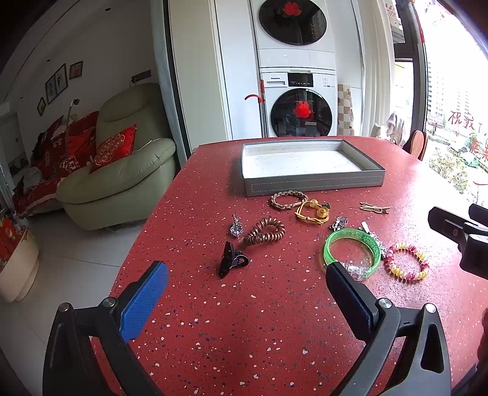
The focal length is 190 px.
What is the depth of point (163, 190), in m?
1.029
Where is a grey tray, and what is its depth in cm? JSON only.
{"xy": [310, 164], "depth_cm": 41.5}
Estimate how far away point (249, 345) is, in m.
0.139
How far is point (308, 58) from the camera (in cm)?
100.9
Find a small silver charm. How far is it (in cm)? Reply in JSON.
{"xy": [236, 228], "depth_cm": 26.5}
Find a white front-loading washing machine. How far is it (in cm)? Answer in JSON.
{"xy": [300, 102], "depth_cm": 122.2}
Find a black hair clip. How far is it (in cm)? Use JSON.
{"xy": [232, 259], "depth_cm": 20.1}
